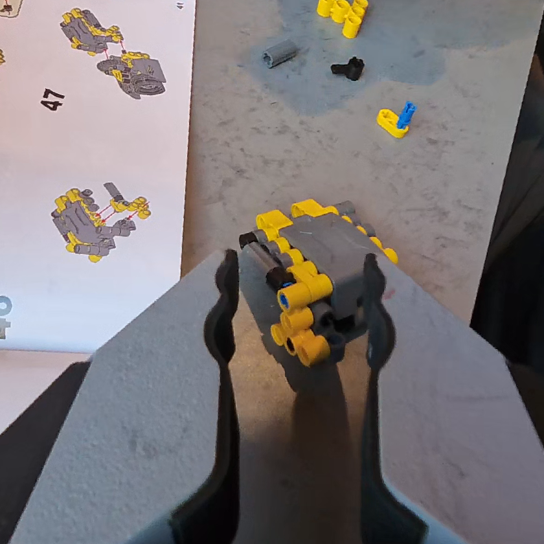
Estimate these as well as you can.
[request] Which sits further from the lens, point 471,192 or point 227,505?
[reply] Point 471,192.
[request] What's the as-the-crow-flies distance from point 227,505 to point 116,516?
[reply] Approx. 0.015 m.
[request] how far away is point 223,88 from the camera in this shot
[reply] Approx. 0.234 m.
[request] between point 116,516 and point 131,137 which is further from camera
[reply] Point 131,137.
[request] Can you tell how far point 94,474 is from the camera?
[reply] Approx. 0.073 m.
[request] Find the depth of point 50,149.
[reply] Approx. 0.191 m.
